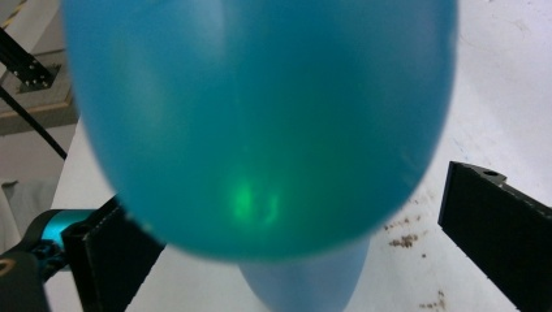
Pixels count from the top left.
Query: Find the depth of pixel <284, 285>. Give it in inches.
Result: About 5.8 inches.
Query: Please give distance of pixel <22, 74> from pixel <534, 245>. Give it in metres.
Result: They're about 1.792 metres apart.
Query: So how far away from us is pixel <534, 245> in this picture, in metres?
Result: The camera is 0.063 metres from pixel <534, 245>.
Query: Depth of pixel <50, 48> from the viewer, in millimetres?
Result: I'd say 1568 millimetres.
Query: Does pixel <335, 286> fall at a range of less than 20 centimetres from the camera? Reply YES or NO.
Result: YES.
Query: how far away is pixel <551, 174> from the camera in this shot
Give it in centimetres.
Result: Its depth is about 17.4 centimetres.
